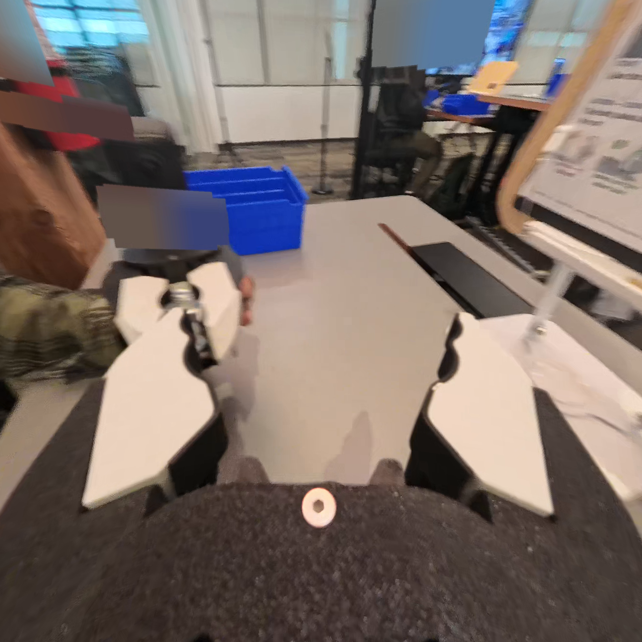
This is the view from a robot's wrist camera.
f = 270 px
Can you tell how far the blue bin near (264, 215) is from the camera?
Approximately 0.47 meters.
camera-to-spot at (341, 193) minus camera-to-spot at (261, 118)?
That's about -1.26 meters.
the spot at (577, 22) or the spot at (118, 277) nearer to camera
The spot at (118, 277) is the nearer one.
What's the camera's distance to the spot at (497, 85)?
2.05 meters from the camera.
